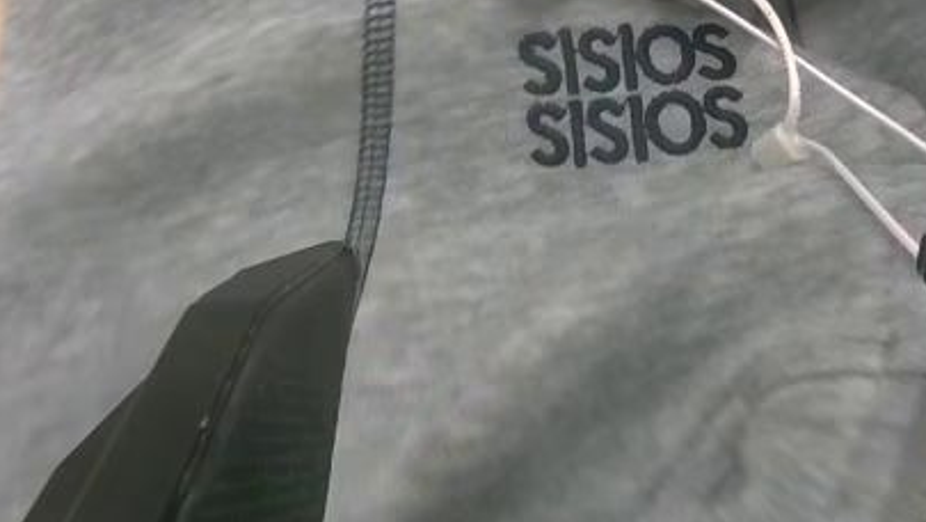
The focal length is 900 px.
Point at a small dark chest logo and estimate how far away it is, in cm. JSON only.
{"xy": [616, 104], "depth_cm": 16.5}
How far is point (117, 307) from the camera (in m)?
0.153
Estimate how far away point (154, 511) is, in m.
0.058
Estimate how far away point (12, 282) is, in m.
0.155
